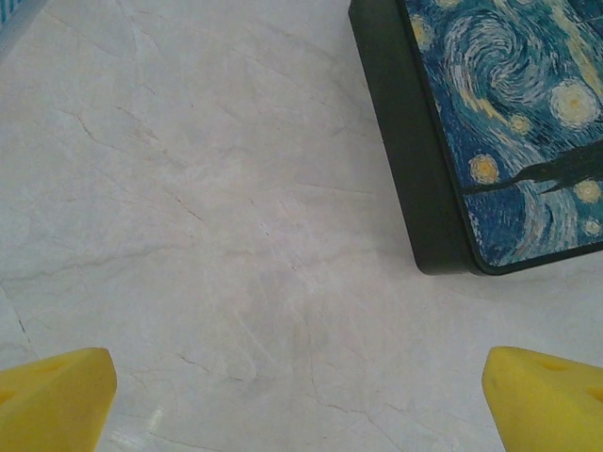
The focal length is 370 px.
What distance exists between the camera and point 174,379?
258 millimetres

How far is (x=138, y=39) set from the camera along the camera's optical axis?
0.296 m

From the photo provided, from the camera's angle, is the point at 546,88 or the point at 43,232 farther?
the point at 43,232

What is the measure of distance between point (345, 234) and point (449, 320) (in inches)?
4.03

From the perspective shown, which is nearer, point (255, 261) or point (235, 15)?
point (255, 261)

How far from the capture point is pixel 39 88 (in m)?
0.284

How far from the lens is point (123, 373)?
256mm

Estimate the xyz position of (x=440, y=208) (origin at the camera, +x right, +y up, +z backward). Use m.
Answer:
(0.088, 0.011, -0.224)

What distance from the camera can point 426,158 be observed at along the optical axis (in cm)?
22.8

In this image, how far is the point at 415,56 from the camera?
217 millimetres

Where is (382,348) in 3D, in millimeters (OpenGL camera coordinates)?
(64, -90, -272)

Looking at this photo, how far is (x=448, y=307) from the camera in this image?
0.921 feet

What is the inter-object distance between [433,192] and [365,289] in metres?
0.091

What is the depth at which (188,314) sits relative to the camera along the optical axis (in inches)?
10.47

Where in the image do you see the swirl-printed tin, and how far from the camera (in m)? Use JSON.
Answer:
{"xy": [509, 140], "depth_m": 0.212}

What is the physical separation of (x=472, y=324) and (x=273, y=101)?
0.233 meters

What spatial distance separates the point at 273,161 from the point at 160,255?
0.111 m

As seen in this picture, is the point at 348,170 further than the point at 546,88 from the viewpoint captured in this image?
Yes
